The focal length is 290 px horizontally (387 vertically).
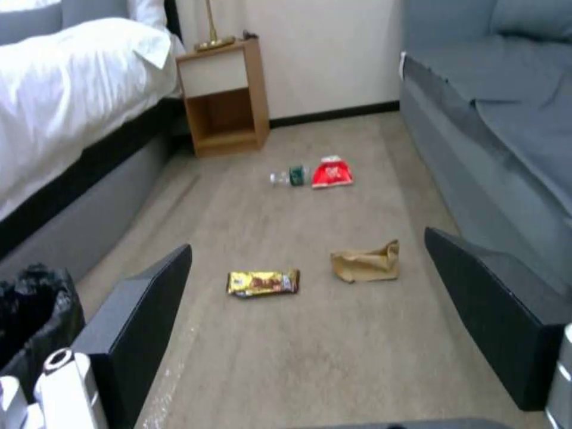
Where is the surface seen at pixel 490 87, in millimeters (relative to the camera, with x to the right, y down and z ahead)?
(513, -233, 728)

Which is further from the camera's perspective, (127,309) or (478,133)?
(478,133)

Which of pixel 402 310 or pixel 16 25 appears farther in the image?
pixel 16 25

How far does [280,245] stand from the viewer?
96.6 cm

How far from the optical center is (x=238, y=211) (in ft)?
3.904

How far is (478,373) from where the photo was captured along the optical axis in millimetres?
548

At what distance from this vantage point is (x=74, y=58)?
1011 mm

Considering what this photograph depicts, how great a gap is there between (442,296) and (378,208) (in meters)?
0.374

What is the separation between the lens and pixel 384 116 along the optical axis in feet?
5.719

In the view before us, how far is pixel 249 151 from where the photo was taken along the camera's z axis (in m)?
1.690

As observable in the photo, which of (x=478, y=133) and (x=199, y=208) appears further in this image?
(x=199, y=208)

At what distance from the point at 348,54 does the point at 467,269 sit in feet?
5.906

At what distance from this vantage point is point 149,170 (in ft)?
4.913

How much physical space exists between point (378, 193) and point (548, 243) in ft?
2.207

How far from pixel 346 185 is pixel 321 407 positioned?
76.1 centimetres

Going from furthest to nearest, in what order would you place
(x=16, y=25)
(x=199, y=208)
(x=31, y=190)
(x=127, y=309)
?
1. (x=16, y=25)
2. (x=199, y=208)
3. (x=31, y=190)
4. (x=127, y=309)

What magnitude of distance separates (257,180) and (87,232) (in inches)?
26.94

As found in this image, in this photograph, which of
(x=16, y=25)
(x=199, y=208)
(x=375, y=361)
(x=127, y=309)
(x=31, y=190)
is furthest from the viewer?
(x=16, y=25)

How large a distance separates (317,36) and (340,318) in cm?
140.3

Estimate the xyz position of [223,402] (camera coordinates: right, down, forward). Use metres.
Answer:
(-0.124, 0.290, 0.592)

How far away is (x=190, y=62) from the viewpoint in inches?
60.89

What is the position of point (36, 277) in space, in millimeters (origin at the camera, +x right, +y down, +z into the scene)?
(-422, 84, 496)

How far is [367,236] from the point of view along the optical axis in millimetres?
925
